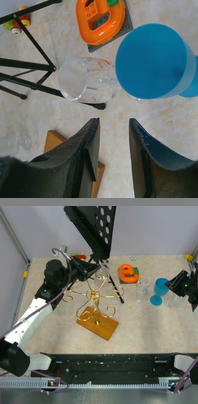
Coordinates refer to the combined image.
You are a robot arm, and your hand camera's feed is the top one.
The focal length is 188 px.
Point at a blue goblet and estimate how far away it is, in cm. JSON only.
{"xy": [153, 62], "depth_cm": 23.1}
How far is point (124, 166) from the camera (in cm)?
41.6
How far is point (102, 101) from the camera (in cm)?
29.4
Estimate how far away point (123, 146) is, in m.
0.42
